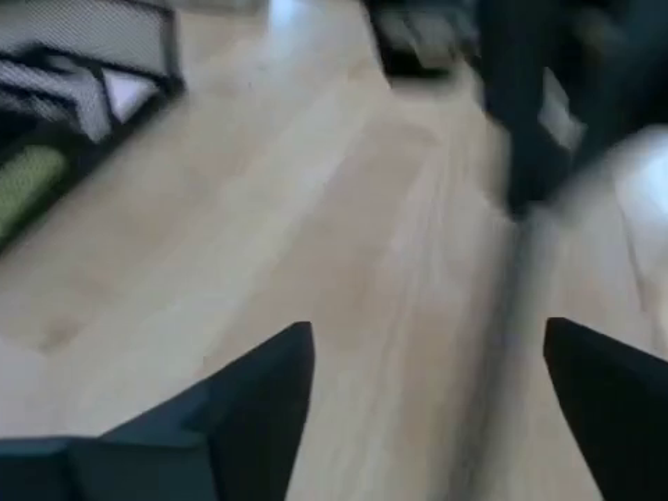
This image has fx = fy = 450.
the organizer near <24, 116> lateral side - Left.
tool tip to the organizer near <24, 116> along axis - 0.12m.
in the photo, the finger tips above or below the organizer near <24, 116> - Below.
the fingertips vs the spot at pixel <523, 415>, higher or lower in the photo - Higher.
